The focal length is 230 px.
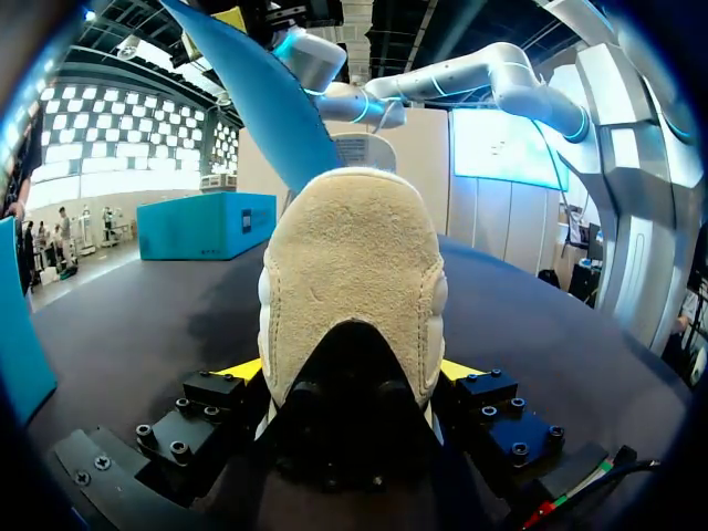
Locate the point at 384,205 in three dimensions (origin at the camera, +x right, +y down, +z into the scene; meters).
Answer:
(0.010, -0.021, 0.071)

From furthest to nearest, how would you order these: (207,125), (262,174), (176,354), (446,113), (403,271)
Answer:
(207,125) > (262,174) > (446,113) > (176,354) > (403,271)

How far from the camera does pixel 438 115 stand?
1821 mm

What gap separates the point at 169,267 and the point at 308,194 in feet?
1.548

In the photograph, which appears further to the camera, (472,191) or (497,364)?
(472,191)

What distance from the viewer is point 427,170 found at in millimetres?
2020

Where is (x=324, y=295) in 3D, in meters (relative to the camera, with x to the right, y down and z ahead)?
(-0.009, 0.008, 0.073)

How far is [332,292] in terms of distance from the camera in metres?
0.073

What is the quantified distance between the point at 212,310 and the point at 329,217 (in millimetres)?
227

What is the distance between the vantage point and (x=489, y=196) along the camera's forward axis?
6.905ft

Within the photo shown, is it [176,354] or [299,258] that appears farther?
[176,354]

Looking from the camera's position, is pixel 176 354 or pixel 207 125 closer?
pixel 176 354

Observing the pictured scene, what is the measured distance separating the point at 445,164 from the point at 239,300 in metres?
2.252

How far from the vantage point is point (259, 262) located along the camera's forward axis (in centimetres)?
42.8

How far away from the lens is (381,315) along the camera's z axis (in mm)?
72

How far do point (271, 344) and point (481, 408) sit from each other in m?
0.077

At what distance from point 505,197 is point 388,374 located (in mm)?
2729

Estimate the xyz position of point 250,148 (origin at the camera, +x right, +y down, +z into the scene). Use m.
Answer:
(-1.195, -1.435, 2.297)

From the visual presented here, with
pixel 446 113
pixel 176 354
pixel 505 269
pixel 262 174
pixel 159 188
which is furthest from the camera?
pixel 159 188

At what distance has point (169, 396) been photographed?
0.335ft

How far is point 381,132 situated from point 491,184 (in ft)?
4.213

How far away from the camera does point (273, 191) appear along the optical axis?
2.412m

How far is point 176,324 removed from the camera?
0.618 feet
